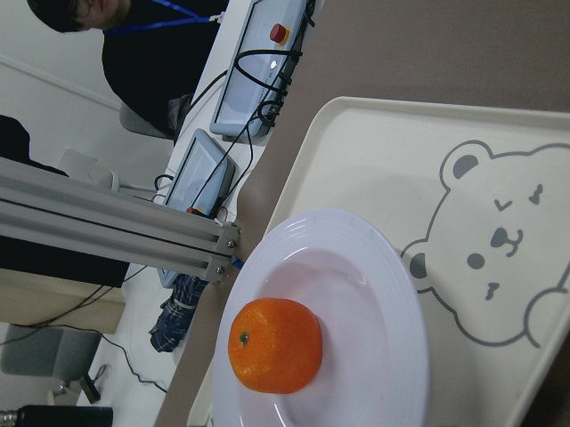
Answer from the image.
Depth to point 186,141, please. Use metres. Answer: About 1.058 m from the camera.
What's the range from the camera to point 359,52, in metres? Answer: About 0.387 m from the camera.
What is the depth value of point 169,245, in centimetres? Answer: Approximately 43.3 cm.
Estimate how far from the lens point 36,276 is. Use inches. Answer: It's about 40.6 in away.
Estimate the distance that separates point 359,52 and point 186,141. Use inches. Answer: approx 29.3 in
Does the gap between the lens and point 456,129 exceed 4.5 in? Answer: Yep.
